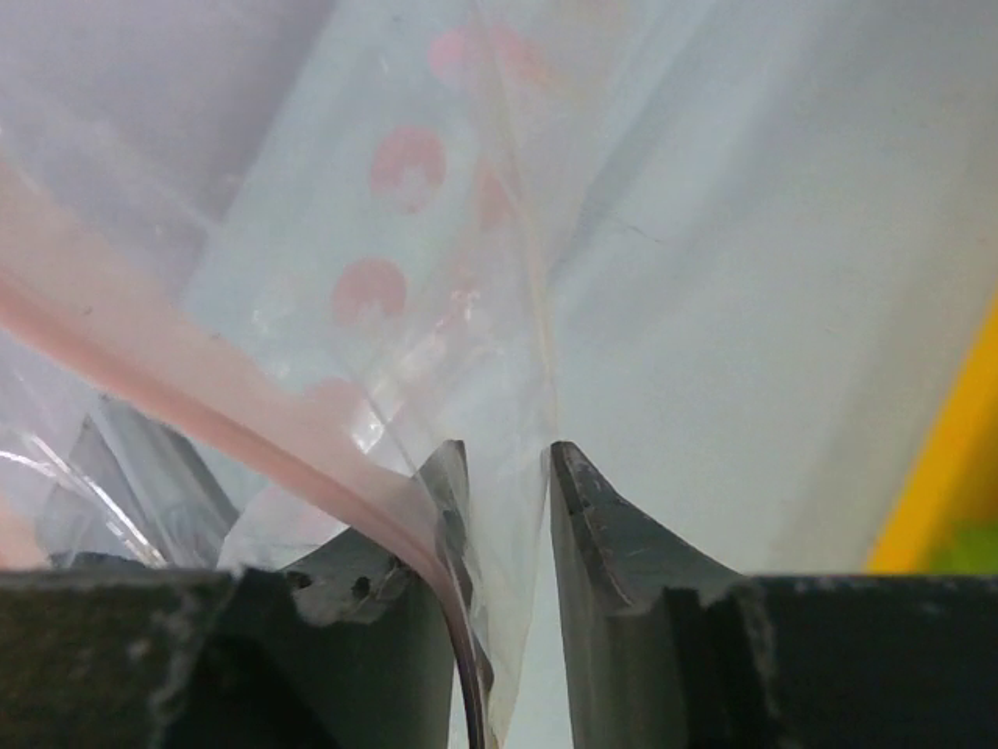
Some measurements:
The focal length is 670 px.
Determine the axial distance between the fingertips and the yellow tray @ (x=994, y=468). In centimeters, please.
3.2
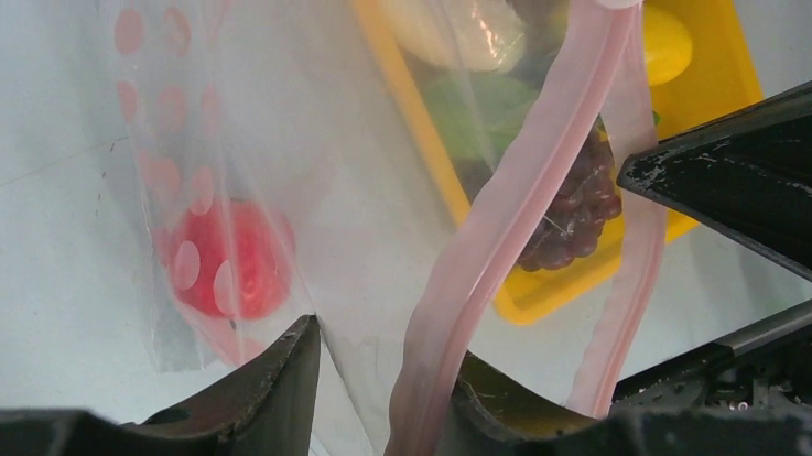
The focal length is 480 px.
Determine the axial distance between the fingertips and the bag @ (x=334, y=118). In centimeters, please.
22.1
